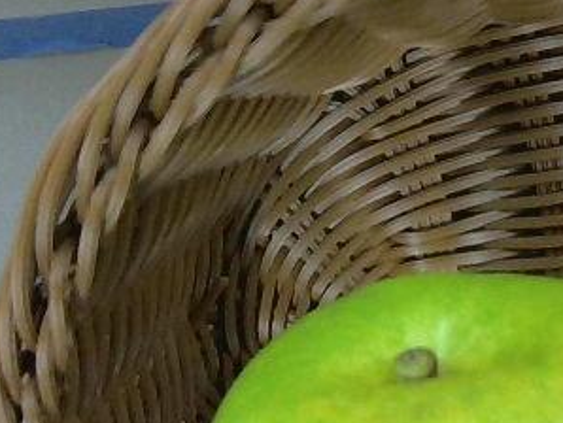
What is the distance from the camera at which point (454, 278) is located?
0.506ft

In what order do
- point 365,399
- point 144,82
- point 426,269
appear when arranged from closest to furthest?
point 365,399
point 144,82
point 426,269

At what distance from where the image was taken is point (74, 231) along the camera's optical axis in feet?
0.542

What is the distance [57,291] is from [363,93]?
8.6cm

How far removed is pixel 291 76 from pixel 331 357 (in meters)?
0.062

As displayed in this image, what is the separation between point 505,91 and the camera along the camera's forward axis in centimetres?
20.8

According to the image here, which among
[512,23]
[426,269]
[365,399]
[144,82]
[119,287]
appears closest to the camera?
[365,399]

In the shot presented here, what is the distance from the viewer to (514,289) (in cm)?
14.8

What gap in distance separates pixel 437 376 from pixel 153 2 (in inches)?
4.92

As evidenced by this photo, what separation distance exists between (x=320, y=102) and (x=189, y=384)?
0.077 m

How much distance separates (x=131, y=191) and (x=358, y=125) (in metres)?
0.071

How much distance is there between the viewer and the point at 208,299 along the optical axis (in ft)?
0.729

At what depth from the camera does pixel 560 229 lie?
21.9 centimetres

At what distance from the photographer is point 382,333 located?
14.3 cm

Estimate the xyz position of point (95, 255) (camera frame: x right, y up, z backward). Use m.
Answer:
(-0.033, -0.008, -0.164)

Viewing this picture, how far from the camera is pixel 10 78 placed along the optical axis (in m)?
0.225

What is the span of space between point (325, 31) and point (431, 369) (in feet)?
0.215

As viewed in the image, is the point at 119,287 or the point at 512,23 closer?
the point at 119,287

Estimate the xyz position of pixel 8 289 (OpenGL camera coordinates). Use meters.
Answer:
(-0.049, -0.014, -0.169)

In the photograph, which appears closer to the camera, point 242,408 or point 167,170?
point 242,408

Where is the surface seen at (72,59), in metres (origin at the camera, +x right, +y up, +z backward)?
(-0.050, 0.037, -0.222)

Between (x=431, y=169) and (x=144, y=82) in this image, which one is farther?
(x=431, y=169)

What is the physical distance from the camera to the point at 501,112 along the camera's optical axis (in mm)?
210
